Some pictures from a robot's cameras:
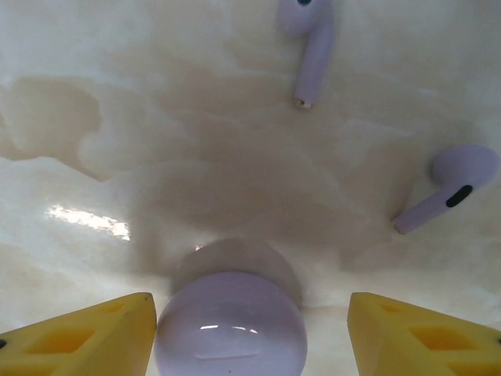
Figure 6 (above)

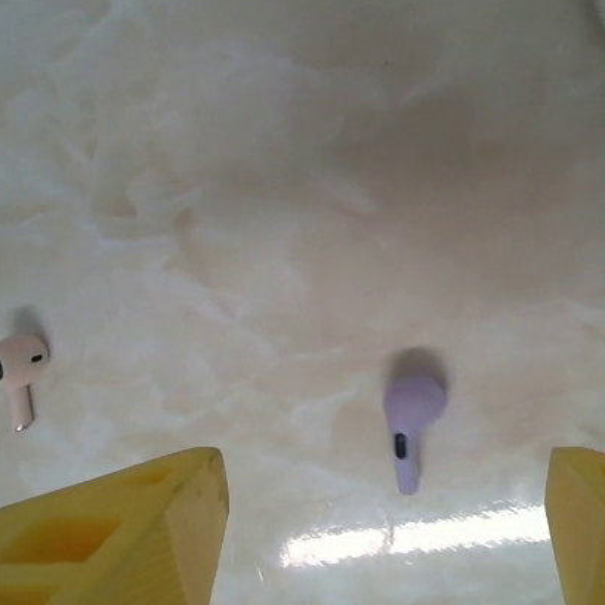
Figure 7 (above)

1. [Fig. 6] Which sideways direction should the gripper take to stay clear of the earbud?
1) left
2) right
1
